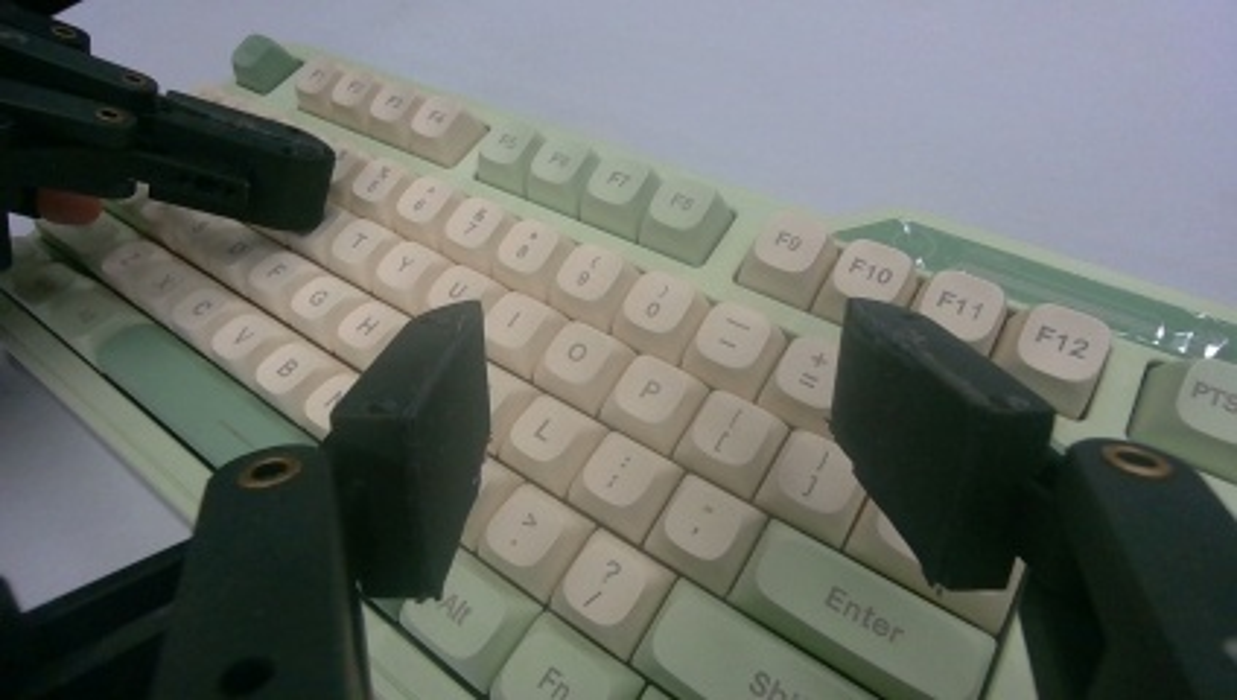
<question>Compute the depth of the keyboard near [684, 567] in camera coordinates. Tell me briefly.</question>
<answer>Along the camera's viewing axis, the keyboard near [684, 567] is 11.7 cm out.</answer>
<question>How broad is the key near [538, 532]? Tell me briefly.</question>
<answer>Width-wise, the key near [538, 532] comes in at 1.7 cm.</answer>
